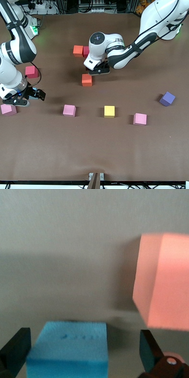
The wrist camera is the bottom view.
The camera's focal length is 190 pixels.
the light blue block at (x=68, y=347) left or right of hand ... left
